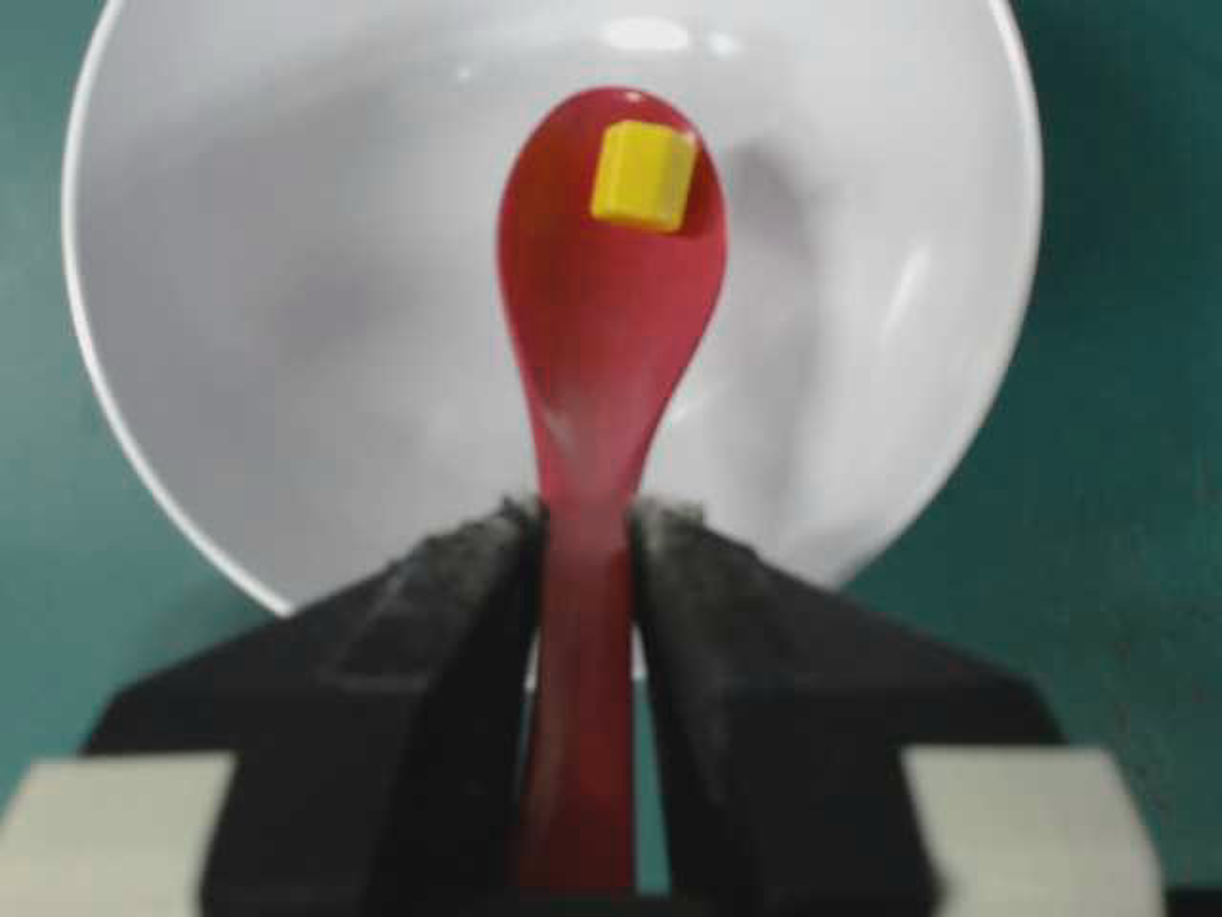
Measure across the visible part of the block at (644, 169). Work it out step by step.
True size ≈ 1.4 cm
Edge pixels: (632, 226), (655, 123)
Size in the image = sqrt((655 - 632)^2 + (226 - 123)^2) = 106 px
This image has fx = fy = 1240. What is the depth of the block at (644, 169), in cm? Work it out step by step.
Distance from the camera = focal length * true size / size in the image = 1240 * 1.4 / 106 = 16.4 cm
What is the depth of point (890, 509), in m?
0.189
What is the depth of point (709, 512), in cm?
21.8
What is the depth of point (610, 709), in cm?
13.1
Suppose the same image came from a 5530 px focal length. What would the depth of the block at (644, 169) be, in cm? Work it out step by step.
Distance from the camera = focal length * true size / size in the image = 5530 * 1.4 / 106 = 73.0 cm
